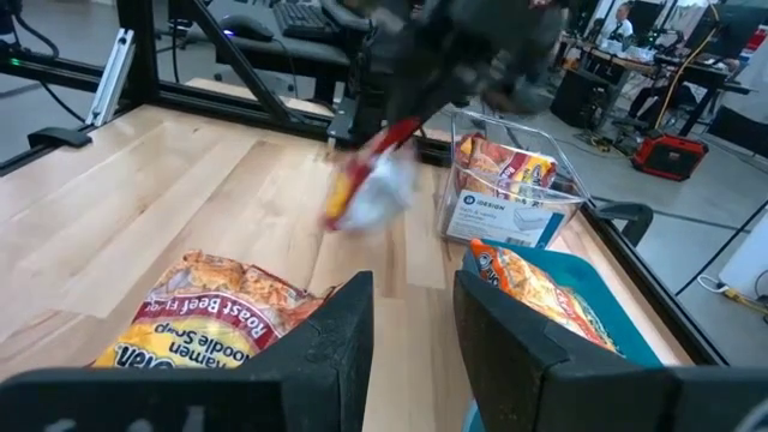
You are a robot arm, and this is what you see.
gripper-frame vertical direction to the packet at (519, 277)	down
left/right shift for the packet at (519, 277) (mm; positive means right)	+93
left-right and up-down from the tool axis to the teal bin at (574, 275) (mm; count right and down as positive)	[+171, +124]
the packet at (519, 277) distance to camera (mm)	295
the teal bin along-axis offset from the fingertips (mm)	229
